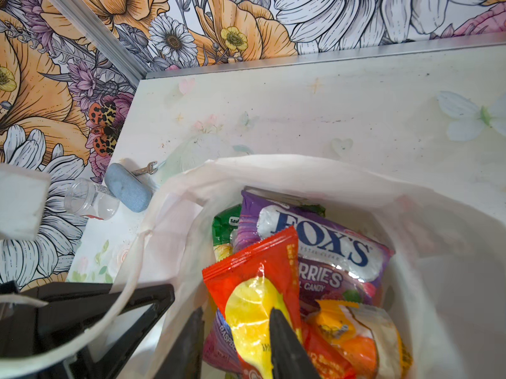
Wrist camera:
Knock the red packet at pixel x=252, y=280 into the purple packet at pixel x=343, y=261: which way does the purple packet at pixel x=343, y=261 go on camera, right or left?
Right.
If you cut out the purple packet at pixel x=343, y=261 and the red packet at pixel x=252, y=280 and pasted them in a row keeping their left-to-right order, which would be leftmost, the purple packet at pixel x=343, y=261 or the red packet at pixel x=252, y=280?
The red packet.
